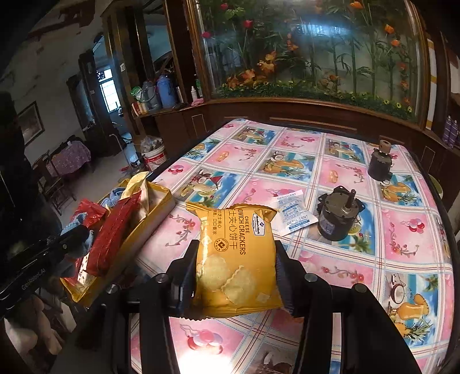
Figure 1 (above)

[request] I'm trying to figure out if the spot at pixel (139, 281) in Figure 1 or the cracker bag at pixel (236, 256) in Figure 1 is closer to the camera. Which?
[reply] Of the spot at pixel (139, 281) in Figure 1 and the cracker bag at pixel (236, 256) in Figure 1, the shallower in depth is the cracker bag at pixel (236, 256) in Figure 1.
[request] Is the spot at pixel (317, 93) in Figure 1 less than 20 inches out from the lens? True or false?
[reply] False.
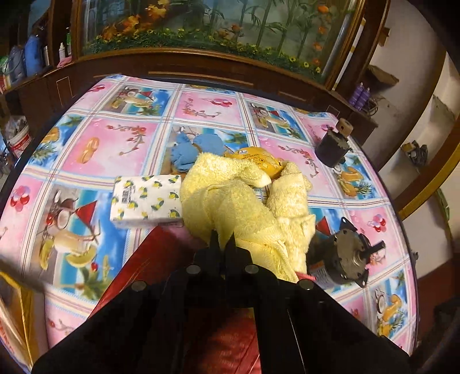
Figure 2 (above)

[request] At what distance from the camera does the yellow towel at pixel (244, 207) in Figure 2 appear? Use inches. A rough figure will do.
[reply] By my estimate, the yellow towel at pixel (244, 207) in Figure 2 is 5 inches from the camera.
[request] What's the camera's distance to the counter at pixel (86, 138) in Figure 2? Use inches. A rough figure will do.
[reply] The picture puts the counter at pixel (86, 138) in Figure 2 at a depth of 8 inches.
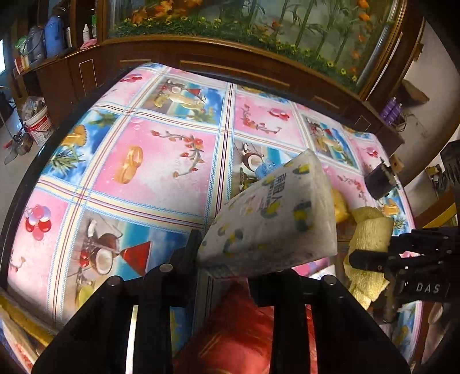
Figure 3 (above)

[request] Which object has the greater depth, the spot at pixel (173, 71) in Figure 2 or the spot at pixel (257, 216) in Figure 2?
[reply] Of the spot at pixel (173, 71) in Figure 2 and the spot at pixel (257, 216) in Figure 2, the one sitting further away is the spot at pixel (173, 71) in Figure 2.
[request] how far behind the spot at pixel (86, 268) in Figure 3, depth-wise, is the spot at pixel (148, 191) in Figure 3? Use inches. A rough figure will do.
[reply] From the camera, the spot at pixel (148, 191) in Figure 3 is more distant than the spot at pixel (86, 268) in Figure 3 by 2 inches.
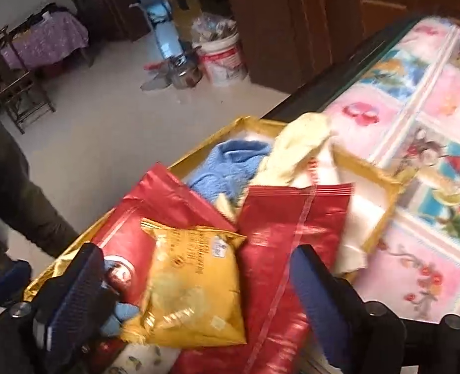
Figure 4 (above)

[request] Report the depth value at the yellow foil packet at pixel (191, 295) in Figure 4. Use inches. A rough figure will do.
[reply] The camera is separated from the yellow foil packet at pixel (191, 295) in Figure 4 by 6 inches.
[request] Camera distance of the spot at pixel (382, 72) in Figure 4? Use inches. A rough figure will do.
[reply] From where the picture was taken, the spot at pixel (382, 72) in Figure 4 is about 15 inches away.
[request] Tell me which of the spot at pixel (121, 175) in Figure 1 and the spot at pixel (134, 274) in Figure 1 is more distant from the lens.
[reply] Of the spot at pixel (121, 175) in Figure 1 and the spot at pixel (134, 274) in Figure 1, the camera is farther from the spot at pixel (121, 175) in Figure 1.
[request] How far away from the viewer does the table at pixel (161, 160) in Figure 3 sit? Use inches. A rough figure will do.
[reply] By my estimate, the table at pixel (161, 160) in Figure 3 is 8 inches from the camera.
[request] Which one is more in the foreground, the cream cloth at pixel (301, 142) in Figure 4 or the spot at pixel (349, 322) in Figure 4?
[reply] Weighing the cream cloth at pixel (301, 142) in Figure 4 against the spot at pixel (349, 322) in Figure 4 for camera distance, the nearer is the spot at pixel (349, 322) in Figure 4.
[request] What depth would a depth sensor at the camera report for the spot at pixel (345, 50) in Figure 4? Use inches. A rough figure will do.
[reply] The camera sees the spot at pixel (345, 50) in Figure 4 at a depth of 54 inches.
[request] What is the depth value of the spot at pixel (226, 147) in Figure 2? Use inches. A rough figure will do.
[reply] The scene depth at the spot at pixel (226, 147) in Figure 2 is 11 inches.
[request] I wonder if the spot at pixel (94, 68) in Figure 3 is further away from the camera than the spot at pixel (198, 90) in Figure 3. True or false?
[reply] True.
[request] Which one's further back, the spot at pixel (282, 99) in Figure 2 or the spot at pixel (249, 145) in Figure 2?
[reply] Of the spot at pixel (282, 99) in Figure 2 and the spot at pixel (249, 145) in Figure 2, the more remote from the camera is the spot at pixel (282, 99) in Figure 2.
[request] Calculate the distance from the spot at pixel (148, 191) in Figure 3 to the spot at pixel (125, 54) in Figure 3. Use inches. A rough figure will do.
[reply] Measured point to point, the spot at pixel (148, 191) in Figure 3 and the spot at pixel (125, 54) in Figure 3 are 44 inches apart.
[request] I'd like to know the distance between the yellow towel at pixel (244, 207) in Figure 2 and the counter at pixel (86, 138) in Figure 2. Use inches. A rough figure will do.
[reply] The actual distance between the yellow towel at pixel (244, 207) in Figure 2 and the counter at pixel (86, 138) in Figure 2 is close to 10 inches.
